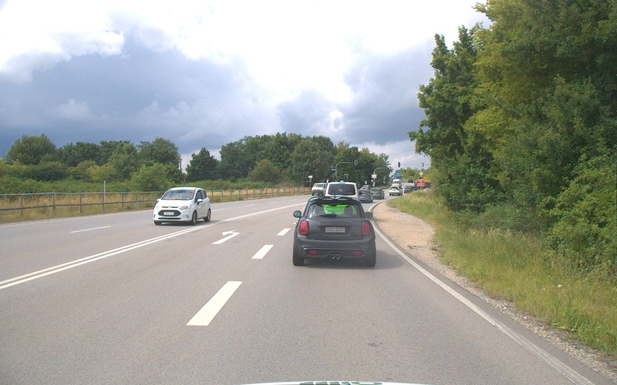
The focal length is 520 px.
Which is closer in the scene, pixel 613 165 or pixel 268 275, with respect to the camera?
pixel 268 275

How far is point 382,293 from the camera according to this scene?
7.87 m

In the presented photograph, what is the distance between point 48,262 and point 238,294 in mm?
5410

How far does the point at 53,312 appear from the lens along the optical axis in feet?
21.1

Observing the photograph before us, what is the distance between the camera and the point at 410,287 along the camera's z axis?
8.45m

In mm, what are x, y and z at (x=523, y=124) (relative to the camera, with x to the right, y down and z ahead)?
(5657, -1675, 14000)

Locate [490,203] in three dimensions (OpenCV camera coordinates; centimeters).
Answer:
(731, 54, 2144)

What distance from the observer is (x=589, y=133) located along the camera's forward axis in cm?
1129

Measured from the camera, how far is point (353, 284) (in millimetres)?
8720

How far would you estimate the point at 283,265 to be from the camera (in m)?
10.8

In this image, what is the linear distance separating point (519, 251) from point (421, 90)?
596 inches

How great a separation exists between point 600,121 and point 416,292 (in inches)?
273

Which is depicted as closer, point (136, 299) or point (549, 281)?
point (136, 299)

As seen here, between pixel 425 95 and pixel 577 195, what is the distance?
15.7m

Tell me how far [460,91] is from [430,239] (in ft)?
28.6

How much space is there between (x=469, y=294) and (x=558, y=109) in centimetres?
605

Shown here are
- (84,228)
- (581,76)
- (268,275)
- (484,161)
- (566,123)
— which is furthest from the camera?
(484,161)

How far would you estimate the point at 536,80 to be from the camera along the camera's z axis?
644 inches

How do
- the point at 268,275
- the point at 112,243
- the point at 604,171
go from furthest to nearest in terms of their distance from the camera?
the point at 112,243 > the point at 604,171 > the point at 268,275

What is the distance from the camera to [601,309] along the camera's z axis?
6474 millimetres

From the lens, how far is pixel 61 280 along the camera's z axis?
8.81m

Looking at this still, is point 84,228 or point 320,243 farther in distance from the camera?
point 84,228

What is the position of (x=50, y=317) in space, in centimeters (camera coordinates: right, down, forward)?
(-311, 145, 615)
